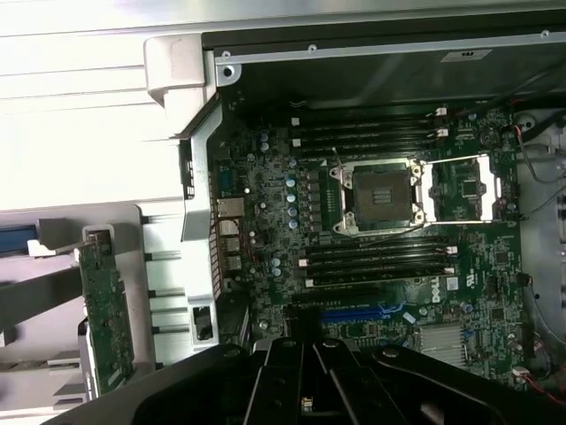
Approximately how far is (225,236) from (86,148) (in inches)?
7.16

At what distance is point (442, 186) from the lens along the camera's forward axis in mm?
352

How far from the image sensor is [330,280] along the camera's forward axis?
1.124 feet

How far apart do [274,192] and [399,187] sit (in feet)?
0.412

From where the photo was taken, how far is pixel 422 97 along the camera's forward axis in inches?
13.28

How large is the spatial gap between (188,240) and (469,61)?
9.19 inches

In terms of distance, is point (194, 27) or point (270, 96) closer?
point (270, 96)

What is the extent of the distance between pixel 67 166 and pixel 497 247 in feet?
1.503

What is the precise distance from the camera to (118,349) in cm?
32.4

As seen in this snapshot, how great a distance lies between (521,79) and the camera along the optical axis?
0.972ft

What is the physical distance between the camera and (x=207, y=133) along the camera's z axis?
0.215 m

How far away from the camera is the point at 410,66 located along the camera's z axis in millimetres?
249

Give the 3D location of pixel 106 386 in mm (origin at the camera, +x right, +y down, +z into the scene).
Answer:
(-154, 148, 302)

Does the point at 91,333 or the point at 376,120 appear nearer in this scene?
the point at 91,333

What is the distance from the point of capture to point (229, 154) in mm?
324

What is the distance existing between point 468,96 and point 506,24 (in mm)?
149

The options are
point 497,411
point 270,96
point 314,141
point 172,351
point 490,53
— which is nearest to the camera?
point 497,411

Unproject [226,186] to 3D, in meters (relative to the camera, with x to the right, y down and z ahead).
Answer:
(-0.054, -0.030, 0.342)

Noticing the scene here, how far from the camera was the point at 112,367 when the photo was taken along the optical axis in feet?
1.028

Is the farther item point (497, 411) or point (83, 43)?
point (83, 43)

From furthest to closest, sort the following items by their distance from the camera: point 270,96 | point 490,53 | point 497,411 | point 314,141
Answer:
point 314,141, point 270,96, point 490,53, point 497,411

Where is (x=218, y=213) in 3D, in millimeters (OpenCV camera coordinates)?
(-58, -3, 320)

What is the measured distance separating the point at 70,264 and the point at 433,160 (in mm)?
390
